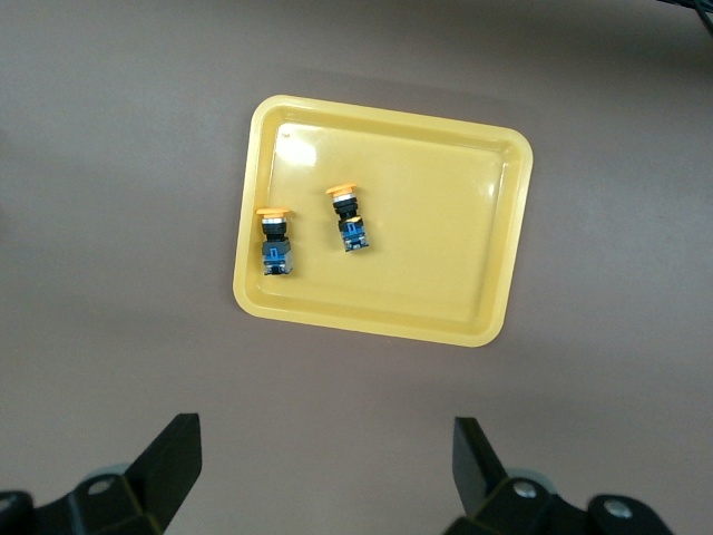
Question: Estimate how much forward motion is left before the fingertips draw even with the yellow tray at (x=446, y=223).
Answer: 38.8 cm

Question: Q: in the gripper's own frame, how should the end effector translate to align with the yellow tray?
Answer: right 12.3 cm, then up 7.3 cm

